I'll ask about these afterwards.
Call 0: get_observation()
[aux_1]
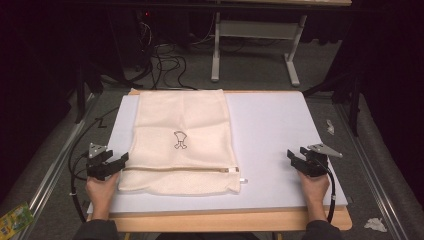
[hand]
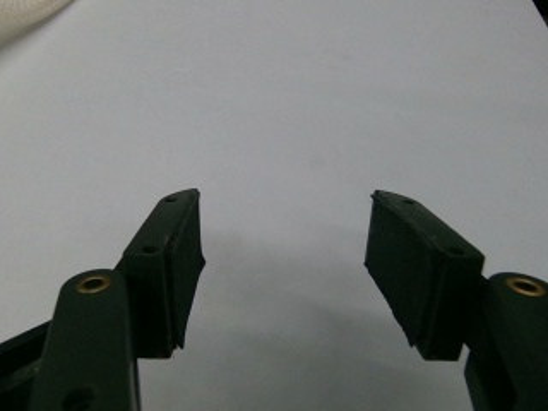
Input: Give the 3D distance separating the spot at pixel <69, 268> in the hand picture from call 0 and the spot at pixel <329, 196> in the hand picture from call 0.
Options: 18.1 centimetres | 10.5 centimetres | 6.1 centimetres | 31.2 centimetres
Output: 10.5 centimetres
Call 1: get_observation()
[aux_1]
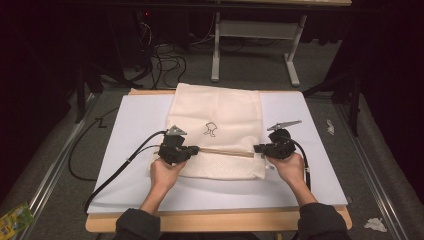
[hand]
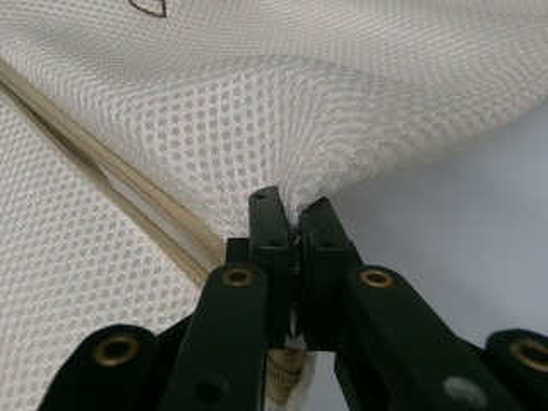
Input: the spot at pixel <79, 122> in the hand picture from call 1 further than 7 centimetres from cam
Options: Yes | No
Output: Yes
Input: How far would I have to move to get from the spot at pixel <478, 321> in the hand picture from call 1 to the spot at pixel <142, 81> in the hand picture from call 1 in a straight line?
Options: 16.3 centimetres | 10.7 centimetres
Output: 16.3 centimetres
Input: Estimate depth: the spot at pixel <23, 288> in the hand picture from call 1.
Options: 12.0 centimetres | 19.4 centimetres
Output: 12.0 centimetres
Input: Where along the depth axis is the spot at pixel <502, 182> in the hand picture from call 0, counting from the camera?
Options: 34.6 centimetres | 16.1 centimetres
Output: 16.1 centimetres
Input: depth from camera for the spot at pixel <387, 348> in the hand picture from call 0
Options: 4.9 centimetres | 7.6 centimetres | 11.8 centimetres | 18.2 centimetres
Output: 11.8 centimetres
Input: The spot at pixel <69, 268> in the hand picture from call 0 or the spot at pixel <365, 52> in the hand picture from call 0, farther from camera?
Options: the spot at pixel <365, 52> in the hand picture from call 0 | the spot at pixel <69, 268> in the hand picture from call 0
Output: the spot at pixel <365, 52> in the hand picture from call 0
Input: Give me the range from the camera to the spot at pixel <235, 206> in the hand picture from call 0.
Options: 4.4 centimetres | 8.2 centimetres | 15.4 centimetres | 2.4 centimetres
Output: 15.4 centimetres
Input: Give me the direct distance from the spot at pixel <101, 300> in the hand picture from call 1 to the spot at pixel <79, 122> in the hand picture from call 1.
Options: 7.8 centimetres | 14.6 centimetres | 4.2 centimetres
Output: 7.8 centimetres
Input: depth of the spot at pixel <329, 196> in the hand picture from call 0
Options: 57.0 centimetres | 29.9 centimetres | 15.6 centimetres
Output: 15.6 centimetres
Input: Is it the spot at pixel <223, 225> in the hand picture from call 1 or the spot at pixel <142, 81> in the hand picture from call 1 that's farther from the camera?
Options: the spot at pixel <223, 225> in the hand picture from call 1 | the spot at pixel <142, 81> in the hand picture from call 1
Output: the spot at pixel <142, 81> in the hand picture from call 1
